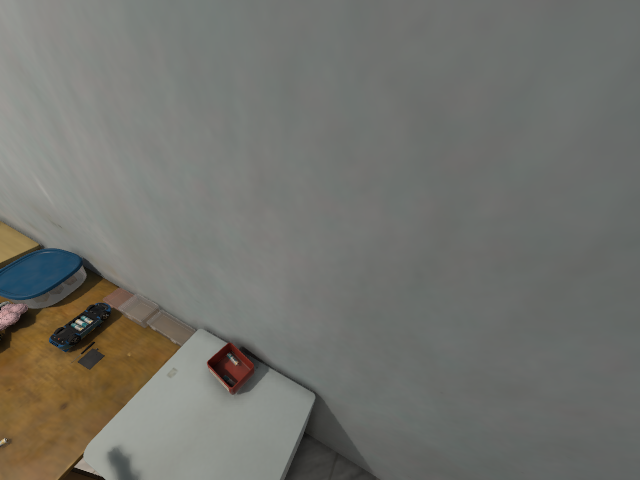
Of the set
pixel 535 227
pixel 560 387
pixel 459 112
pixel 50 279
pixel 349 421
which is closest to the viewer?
pixel 459 112

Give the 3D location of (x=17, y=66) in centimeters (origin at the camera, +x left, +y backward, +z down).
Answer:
(62.7, -52.0, -36.0)

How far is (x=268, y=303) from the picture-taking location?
24.35 inches

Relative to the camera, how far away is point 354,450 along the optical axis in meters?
0.95

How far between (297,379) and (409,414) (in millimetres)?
347

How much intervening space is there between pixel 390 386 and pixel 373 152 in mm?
542

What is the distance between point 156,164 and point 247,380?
2.164 ft

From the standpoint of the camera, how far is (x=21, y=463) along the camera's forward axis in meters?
0.65

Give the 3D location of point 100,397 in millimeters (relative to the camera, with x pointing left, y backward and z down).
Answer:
(676, -772, 485)

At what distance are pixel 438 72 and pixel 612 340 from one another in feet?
1.26

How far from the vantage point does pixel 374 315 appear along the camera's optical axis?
47.4cm

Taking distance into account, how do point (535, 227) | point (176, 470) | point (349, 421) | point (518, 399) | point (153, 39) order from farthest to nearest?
point (349, 421)
point (176, 470)
point (518, 399)
point (153, 39)
point (535, 227)

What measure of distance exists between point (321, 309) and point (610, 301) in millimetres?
421

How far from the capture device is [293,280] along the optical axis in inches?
20.56

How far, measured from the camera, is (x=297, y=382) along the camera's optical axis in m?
0.82

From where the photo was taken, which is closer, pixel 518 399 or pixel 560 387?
pixel 560 387

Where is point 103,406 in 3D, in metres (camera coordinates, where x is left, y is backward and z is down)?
(0.653, -0.756, 0.502)

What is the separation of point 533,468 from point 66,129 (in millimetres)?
1264

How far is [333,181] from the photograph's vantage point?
354 mm

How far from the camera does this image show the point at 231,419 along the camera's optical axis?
0.71m

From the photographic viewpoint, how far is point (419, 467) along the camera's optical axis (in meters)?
0.78

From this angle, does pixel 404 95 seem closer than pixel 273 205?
Yes
